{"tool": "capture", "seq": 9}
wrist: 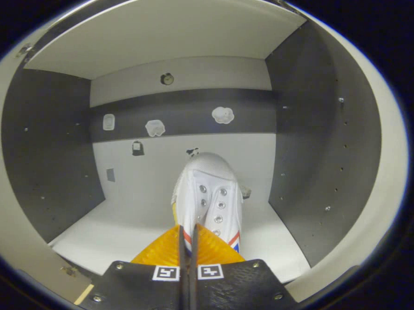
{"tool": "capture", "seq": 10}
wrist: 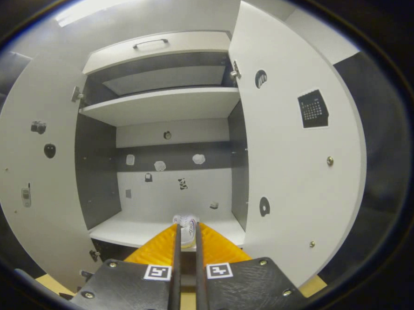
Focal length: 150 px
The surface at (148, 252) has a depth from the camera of 3 inches.
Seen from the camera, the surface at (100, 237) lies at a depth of 11 inches.
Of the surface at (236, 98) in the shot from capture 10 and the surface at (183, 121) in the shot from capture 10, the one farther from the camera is the surface at (183, 121) in the shot from capture 10.
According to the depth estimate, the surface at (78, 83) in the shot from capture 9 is 10 inches from the camera.
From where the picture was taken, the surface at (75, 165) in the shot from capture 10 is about 12 inches away.
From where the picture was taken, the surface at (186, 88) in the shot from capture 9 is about 12 inches away.
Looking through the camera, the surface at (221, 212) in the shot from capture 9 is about 6 inches away.
